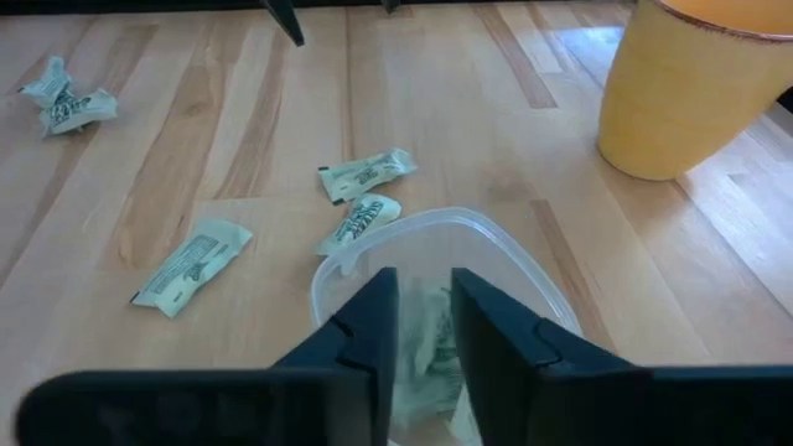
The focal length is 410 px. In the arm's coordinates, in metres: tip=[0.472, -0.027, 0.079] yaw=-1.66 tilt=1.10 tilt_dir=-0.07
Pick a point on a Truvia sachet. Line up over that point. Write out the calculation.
Truvia sachet: pixel (353, 177)
Going straight down, the gripper lands at: (425, 372)
Gap right in the picture ≈ -0.038 m
Gap up in the picture ≈ 0.136 m
Picture right, in the arm's axes = (cos(yaw), sin(yaw)) = (cos(-1.66), sin(-1.66)) = (-0.089, -0.996)
Picture up, in the arm's axes = (-sin(yaw), cos(yaw)) = (0.996, -0.089)
Move = gap right × picture right + gap up × picture up = -0.038 × (-0.089, -0.996) + 0.136 × (0.996, -0.089) = (0.139, 0.026) m
Target = tip + move = (0.472, -0.027) + (0.139, 0.026) = (0.611, -0.001) m
Distance to move = √(0.139² + 0.026²) = 0.141 m
Already lined up (within 0.02 m)? 0.141 ≥ 0.02, so no
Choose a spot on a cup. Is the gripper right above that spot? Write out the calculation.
Cup: pixel (700, 74)
Going straight down, the gripper lands at: (425, 372)
Gap right in the picture ≈ 0.143 m
Gap up in the picture ≈ 0.129 m
Picture right, in the arm's axes = (cos(yaw), sin(yaw)) = (cos(-1.66), sin(-1.66)) = (-0.089, -0.996)
Picture up, in the arm's axes = (-sin(yaw), cos(yaw)) = (0.996, -0.089)
Move = gap right × picture right + gap up × picture up = 0.143 × (-0.089, -0.996) + 0.129 × (0.996, -0.089) = (0.116, -0.154) m
Target = tip + move = (0.472, -0.027) + (0.116, -0.154) = (0.588, -0.181) m
Distance to move = √(0.116² + (-0.154)²) = 0.193 m
Lined up (within 0.02 m)? 0.193 ≥ 0.02, so no
